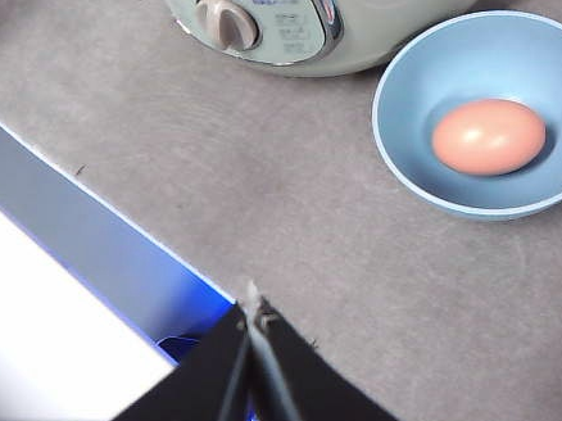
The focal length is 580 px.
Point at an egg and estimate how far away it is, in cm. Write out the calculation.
Pixel: (489, 137)
Edges: (488, 99), (488, 175)
Size in pixels = 175 - 99 = 76 px
Physical size ≈ 4.2 cm
Depth = focal length · physical size / size in pixels = 580 · 4.2 / 76 = 32.1 cm
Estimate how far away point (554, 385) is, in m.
0.301
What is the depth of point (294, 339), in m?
0.108
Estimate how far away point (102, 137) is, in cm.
44.3
